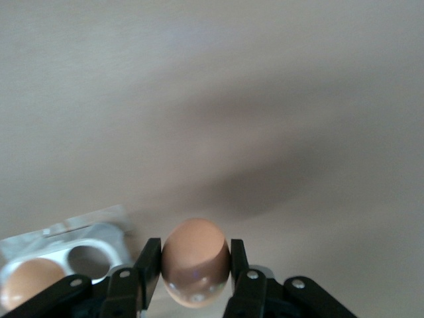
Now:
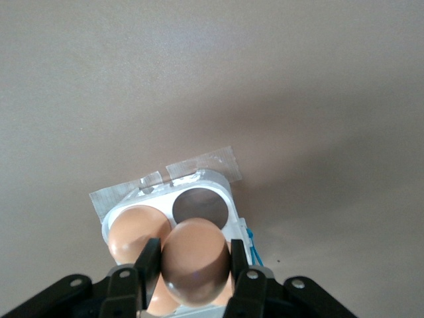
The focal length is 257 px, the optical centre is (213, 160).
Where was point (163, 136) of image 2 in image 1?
[63, 196]
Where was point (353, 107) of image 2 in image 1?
[218, 177]
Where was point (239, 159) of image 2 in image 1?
[129, 214]
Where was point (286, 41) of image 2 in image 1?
[161, 126]
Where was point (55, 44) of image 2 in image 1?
out of view
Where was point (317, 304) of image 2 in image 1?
on the gripper
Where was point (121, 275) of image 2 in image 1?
on the gripper
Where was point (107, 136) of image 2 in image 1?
[12, 195]
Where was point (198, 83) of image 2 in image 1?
[90, 155]
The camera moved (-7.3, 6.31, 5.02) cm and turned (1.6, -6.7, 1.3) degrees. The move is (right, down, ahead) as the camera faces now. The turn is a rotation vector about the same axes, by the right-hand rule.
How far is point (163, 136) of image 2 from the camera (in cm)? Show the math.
Match in image 1: (63, 196)
Lens distortion: small
Without the rotation = (63, 196) rotated by (-1.6, 6.7, -1.3) degrees = (101, 204)
Disparity in y = 204 - 136 = 68 px
Pixels from centre = 204 - 160 = 44 px
Depth = (focal length * move down - pixels from centre * move ahead) / disparity = (257 * 6.31 - 44 * 5.02) / 68 = (1621.67 - 220.88) / 68 = 1400.79 / 68 = 20.6 cm
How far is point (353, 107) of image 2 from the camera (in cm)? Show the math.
Match in image 1: (218, 177)
Lens distortion: small
Without the rotation = (218, 177) rotated by (-1.6, 6.7, -1.3) degrees = (249, 184)
Disparity in x = 249 - 353 = -104 px
Pixels from centre = 249 - 213 = 36 px
Depth = (focal length * move right - pixels from centre * move ahead) / disparity = (257 * (-7.3) - 36 * 5.02) / (-104) = (-1876.1 - 180.72) / (-104) = -2056.82 / (-104) = 19.8 cm
